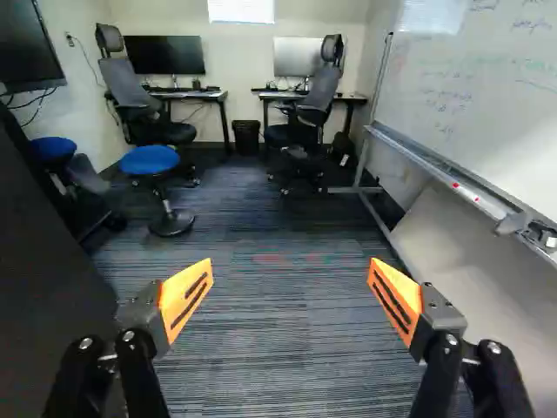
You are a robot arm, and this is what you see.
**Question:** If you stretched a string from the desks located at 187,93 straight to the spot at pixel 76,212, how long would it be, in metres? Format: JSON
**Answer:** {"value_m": 1.622}

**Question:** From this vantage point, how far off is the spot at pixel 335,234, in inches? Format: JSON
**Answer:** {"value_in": 62.2}

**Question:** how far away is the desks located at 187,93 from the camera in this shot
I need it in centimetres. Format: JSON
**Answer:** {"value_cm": 227.2}

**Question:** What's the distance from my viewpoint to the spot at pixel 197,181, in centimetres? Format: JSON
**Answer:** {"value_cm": 214.5}

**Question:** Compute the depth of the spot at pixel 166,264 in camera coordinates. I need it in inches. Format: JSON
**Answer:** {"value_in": 50.9}

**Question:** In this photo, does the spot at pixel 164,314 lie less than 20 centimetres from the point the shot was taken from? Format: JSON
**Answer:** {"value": true}

